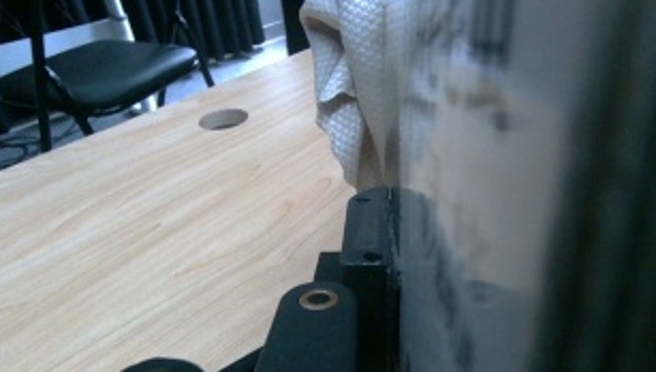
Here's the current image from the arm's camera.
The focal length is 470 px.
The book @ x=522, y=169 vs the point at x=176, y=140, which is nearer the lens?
The book @ x=522, y=169.
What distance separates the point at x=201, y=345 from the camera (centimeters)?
The camera is 25 centimeters from the point at x=201, y=345.
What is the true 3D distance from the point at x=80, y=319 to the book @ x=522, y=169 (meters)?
Somewhere around 0.29 meters.
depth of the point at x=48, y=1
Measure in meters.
Maybe 1.82 meters.
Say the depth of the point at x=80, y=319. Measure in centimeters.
Roughly 28 centimeters from the viewpoint.
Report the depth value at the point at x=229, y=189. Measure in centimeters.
I'd estimate 38 centimeters.
